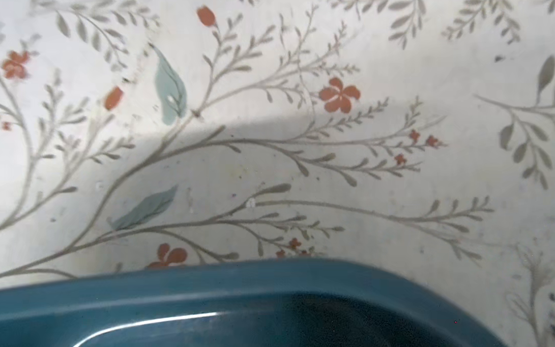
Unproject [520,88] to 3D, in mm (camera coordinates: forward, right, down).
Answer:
(132, 92, -30)

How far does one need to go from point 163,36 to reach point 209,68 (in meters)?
0.024

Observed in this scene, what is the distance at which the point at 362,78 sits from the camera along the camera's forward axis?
137mm

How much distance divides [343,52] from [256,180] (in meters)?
0.059

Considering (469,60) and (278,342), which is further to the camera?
(469,60)

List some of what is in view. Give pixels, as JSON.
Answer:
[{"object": "tray", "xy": [172, 290]}]

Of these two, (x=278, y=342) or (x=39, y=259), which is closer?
(x=278, y=342)

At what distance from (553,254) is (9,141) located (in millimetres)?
214

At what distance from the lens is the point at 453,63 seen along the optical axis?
13.5 cm

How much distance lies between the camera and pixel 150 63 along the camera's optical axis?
0.144m

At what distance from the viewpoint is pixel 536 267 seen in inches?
4.77

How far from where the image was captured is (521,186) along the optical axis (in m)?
0.126

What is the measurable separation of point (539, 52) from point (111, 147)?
0.171 meters

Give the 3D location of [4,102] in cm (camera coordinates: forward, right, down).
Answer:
(14.5, -11.6, -2.8)

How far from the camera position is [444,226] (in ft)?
0.412

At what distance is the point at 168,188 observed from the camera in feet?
0.442

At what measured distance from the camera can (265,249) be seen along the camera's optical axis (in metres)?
0.129
